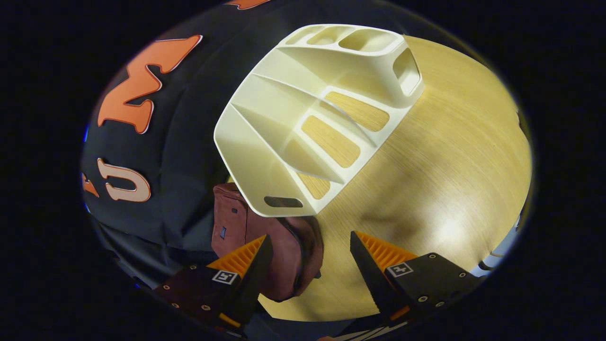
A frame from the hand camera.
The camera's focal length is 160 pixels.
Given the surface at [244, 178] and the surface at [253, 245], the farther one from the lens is the surface at [244, 178].
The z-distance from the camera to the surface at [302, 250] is 20.2 cm.
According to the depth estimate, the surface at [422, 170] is 15.9 cm from the camera.
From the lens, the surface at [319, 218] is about 25.9 cm away.
